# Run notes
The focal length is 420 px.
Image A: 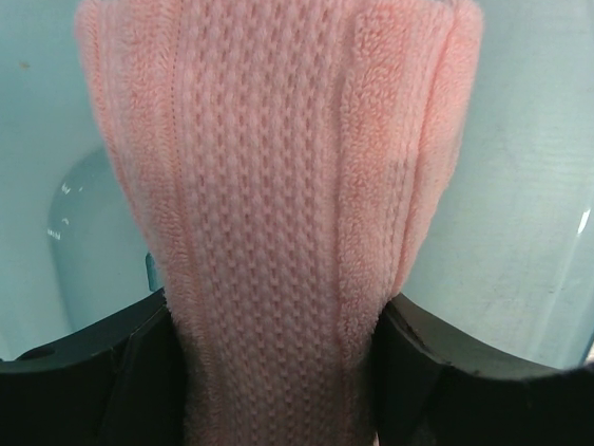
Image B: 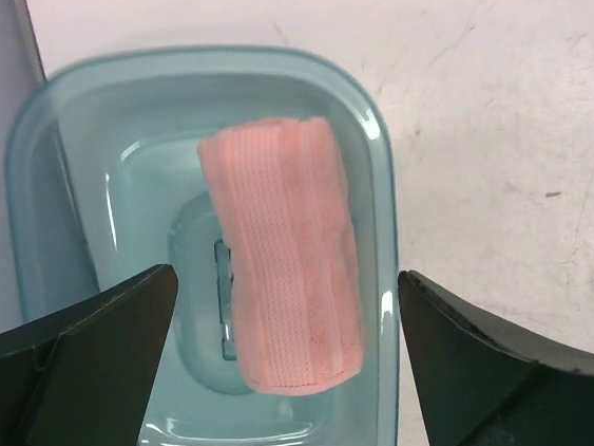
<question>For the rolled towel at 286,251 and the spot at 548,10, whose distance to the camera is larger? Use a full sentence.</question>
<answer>When the rolled towel at 286,251 and the spot at 548,10 are compared by camera distance, the farther is the spot at 548,10.</answer>
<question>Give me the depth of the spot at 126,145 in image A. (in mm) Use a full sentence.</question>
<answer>The distance from the camera to the spot at 126,145 in image A is 80 mm.</answer>
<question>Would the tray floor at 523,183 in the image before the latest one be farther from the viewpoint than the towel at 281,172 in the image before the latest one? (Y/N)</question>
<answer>Y</answer>
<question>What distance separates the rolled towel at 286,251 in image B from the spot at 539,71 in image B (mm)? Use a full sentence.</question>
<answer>The actual distance between the rolled towel at 286,251 in image B and the spot at 539,71 in image B is close to 249 mm.</answer>
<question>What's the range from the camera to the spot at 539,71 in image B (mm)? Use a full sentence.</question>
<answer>Looking through the camera, the spot at 539,71 in image B is about 325 mm away.</answer>
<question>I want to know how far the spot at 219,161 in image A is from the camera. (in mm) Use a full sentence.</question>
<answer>Measured from the camera, the spot at 219,161 in image A is 78 mm away.</answer>
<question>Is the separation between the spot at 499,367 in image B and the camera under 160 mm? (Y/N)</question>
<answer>Y</answer>
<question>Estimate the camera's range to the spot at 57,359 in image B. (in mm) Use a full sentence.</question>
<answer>The distance from the camera to the spot at 57,359 in image B is 79 mm.</answer>
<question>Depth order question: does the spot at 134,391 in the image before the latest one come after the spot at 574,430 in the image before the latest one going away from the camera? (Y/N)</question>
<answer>Y</answer>
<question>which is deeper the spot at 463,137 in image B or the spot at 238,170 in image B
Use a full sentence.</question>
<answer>Seen from the camera, of the spot at 463,137 in image B and the spot at 238,170 in image B the further one is the spot at 463,137 in image B.</answer>
